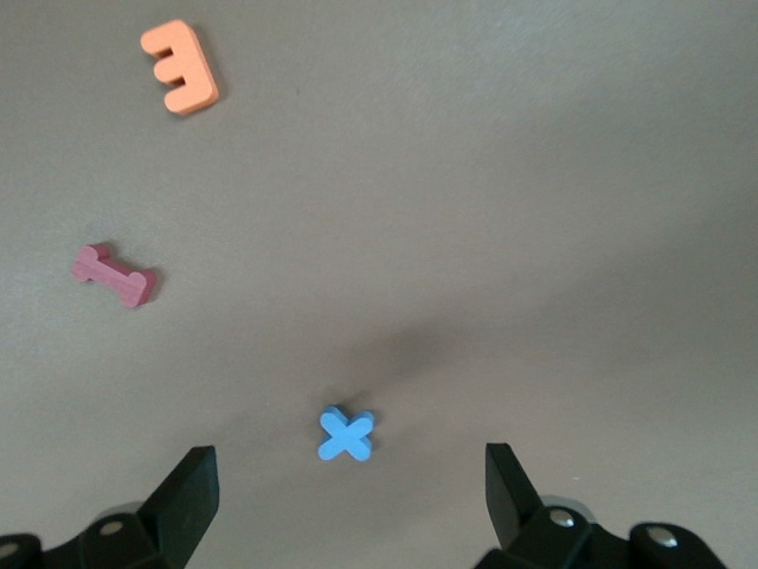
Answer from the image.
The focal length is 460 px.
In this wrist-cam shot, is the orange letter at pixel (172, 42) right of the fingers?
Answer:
no
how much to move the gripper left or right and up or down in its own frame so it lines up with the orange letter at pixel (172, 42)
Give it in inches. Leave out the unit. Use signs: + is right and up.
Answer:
-2.8, 6.0
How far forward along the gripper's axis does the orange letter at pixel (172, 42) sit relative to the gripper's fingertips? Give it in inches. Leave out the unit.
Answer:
1.4
